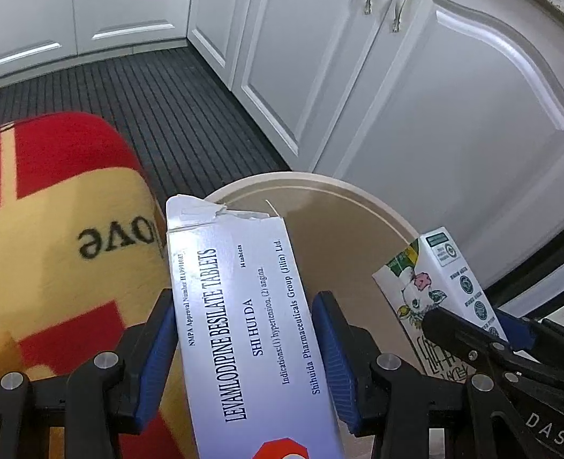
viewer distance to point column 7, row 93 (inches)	33.0
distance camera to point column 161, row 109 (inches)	38.4
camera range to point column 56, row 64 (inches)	37.1
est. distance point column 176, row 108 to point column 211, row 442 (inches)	42.1
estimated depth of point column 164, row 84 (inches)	41.3
